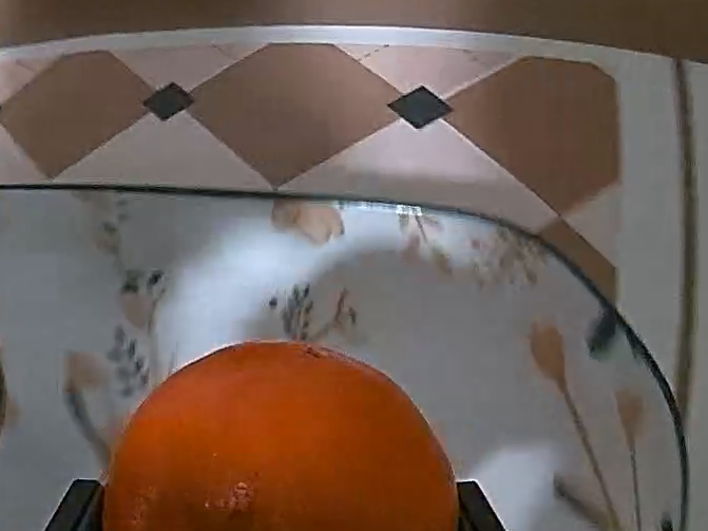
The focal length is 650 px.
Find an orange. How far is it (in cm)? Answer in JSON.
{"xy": [280, 511], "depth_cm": 8.8}
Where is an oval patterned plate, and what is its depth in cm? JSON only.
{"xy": [543, 401], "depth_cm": 14.6}
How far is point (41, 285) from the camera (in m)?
0.192
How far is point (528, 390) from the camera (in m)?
0.148
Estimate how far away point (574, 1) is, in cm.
17.0
